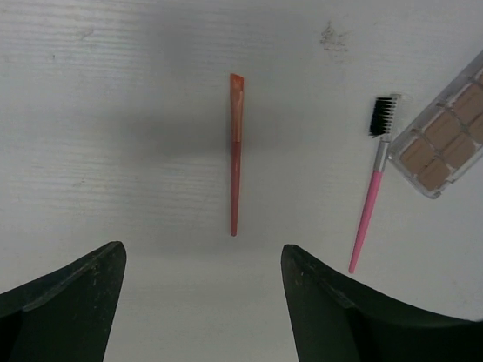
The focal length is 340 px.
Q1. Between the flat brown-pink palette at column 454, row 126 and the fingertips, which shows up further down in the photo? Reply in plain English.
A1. The fingertips are further down in the photo.

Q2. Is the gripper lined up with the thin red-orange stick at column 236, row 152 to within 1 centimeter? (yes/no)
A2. No

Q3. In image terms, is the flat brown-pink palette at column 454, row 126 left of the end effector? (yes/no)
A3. No

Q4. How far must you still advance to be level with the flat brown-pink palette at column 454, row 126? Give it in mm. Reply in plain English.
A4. The axial distance from the jaws to the flat brown-pink palette at column 454, row 126 is 94 millimeters.

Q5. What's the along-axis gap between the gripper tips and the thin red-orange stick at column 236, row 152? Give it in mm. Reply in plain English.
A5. The forward offset of the thin red-orange stick at column 236, row 152 from the gripper's fingertips along the approach axis is 78 millimeters.

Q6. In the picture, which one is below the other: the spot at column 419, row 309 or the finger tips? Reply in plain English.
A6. The spot at column 419, row 309 appears below the finger tips in the picture.

